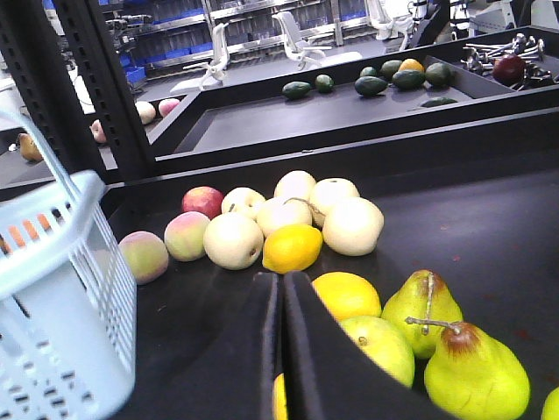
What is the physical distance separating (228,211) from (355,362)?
620mm

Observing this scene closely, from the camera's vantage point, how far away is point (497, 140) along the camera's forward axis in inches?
30.03

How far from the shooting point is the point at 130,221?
849mm

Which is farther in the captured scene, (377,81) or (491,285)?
(377,81)

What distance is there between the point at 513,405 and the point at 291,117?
1059mm

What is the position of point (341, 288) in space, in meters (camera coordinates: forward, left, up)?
(0.461, -0.065, -0.083)

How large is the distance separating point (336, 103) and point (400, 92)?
19.3 cm

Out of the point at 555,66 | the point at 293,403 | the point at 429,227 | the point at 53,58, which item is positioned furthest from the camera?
the point at 555,66

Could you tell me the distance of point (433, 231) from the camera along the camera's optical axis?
62.2cm

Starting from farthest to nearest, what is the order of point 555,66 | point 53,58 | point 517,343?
point 555,66 > point 53,58 > point 517,343

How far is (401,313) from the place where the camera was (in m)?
0.409

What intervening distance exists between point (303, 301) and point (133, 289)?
0.420 meters

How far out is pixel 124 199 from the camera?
0.863m

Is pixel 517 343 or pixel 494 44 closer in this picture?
pixel 517 343

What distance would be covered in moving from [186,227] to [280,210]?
149 mm

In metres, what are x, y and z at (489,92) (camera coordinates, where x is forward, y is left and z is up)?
(1.018, -0.492, 0.277)

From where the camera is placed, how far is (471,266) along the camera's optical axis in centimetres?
53.5

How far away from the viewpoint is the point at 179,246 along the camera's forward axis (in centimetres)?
65.8

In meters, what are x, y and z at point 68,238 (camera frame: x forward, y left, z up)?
(0.318, 0.154, -0.021)

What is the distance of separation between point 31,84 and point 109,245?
1.807ft

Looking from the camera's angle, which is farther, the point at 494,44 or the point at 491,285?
the point at 494,44

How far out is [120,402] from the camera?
0.407m

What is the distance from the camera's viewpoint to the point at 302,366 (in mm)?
77
